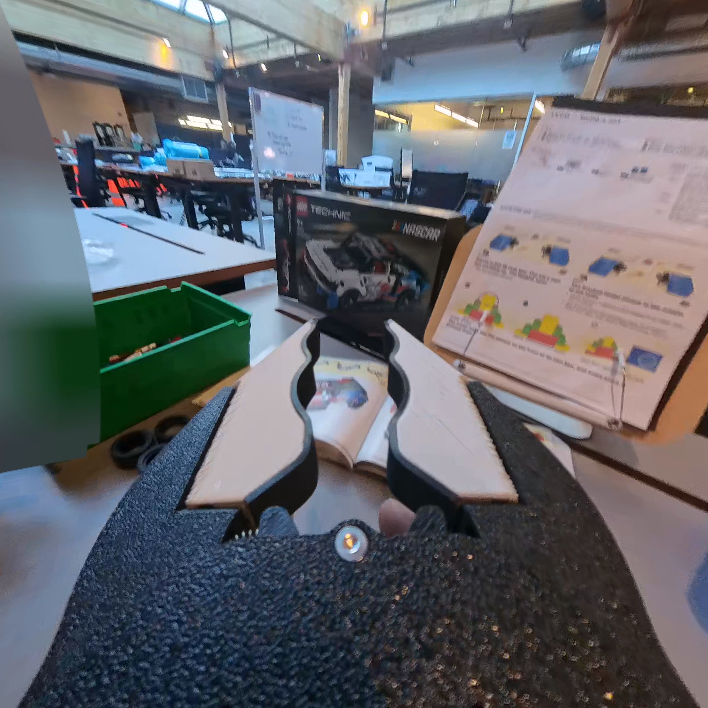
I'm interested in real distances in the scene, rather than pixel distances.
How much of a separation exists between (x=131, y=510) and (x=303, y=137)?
150.07 inches

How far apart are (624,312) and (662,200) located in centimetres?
15.5

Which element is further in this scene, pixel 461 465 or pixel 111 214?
pixel 111 214

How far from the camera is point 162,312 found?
1.849 ft

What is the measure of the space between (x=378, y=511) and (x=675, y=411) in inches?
14.73

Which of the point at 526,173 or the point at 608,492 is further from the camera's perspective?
the point at 526,173

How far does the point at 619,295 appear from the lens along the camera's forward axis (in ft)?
1.264

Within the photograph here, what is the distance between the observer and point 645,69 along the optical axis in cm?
436.8

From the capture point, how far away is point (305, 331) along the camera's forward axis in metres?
0.123

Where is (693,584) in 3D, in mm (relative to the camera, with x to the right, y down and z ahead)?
(330, 224, 289)

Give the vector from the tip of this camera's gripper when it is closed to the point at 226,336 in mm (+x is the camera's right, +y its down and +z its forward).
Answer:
(-199, -13, 311)

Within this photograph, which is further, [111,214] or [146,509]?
[111,214]

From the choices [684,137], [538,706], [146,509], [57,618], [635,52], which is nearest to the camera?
[538,706]

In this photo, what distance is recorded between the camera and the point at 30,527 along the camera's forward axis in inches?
11.43

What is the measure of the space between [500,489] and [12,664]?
371 millimetres

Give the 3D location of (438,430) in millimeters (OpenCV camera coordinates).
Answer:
(22, 20, 79)

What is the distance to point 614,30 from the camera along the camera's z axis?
399.3cm

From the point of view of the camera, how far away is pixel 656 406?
14.27 inches

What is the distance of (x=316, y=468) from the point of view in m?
0.081

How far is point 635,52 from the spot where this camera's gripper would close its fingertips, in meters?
7.184

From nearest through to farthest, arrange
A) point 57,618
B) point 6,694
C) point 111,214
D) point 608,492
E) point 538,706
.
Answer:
point 538,706, point 6,694, point 57,618, point 608,492, point 111,214

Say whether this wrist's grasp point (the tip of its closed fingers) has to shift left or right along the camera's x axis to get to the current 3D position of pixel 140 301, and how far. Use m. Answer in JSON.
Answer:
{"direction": "left", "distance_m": 0.380}

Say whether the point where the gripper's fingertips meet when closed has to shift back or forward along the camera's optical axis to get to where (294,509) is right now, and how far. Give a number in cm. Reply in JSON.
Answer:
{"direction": "back", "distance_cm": 8.1}

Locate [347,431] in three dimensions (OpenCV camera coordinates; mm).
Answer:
(-8, 100, 381)

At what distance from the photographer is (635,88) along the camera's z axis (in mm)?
4586

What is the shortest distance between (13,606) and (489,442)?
15.60 inches

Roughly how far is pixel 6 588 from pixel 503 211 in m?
0.697
